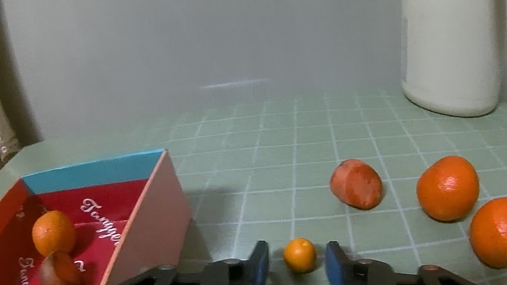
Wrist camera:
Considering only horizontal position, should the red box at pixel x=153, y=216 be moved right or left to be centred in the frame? right
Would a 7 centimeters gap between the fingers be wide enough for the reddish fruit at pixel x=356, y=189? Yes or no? Yes
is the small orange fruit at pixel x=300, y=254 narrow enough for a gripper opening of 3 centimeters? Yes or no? Yes
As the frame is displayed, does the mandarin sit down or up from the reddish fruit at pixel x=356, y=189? down
